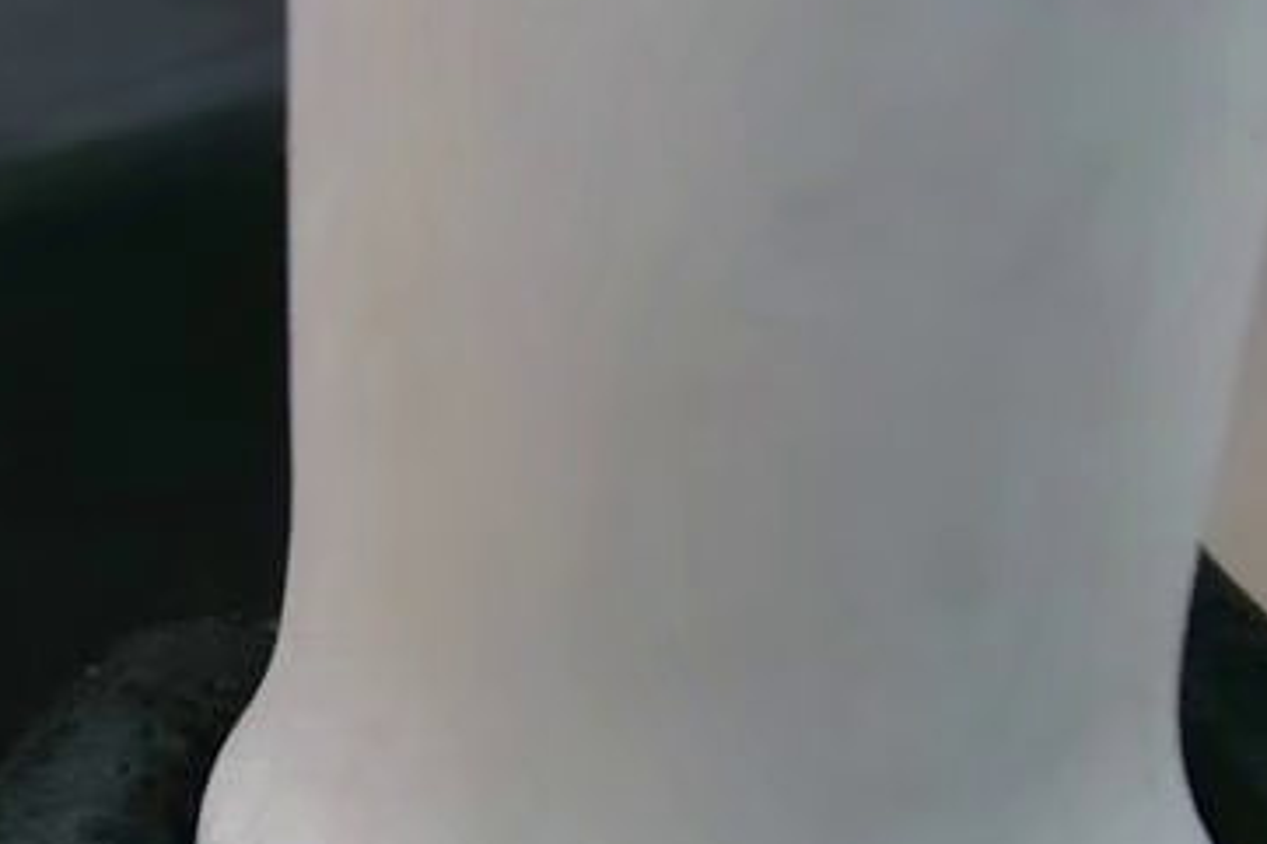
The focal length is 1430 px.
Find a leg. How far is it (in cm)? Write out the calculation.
Pixel: (750, 393)
Opposite edges: (295, 487), (1191, 569)
Size in pixels = √((1191 − 295)² + (569 − 487)²) = 900 px
Actual size ≈ 3.7 cm
Depth = focal length × actual size / size in pixels = 1430 × 3.7 / 900 = 5.9 cm
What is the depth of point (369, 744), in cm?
5.8
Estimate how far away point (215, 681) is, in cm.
7.5
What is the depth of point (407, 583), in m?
0.056
